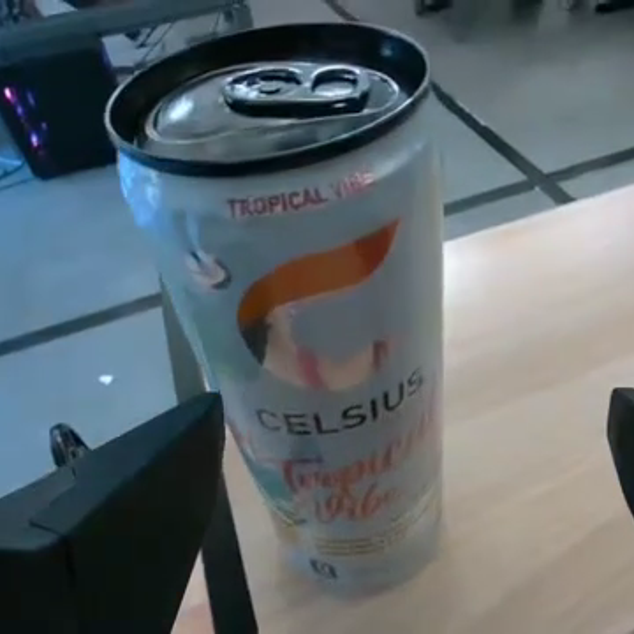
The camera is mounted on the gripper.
[INFO] the can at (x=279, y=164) left/right from fingers: Left 24 mm.
[INFO] Aim at the can image vertical direction: Up.
